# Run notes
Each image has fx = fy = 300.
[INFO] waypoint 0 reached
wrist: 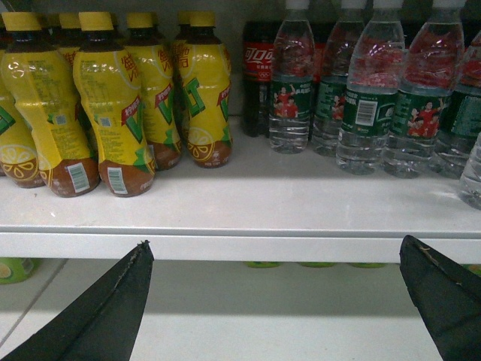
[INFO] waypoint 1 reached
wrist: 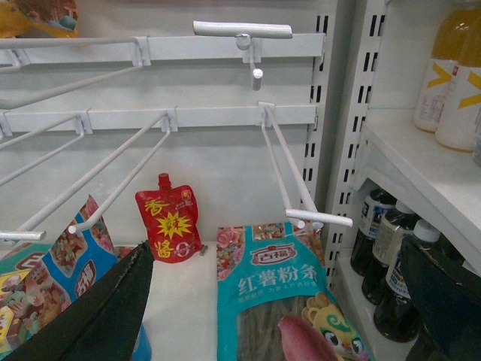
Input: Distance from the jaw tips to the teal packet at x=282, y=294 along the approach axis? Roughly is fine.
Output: 221 mm
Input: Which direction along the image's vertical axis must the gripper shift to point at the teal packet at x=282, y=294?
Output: down
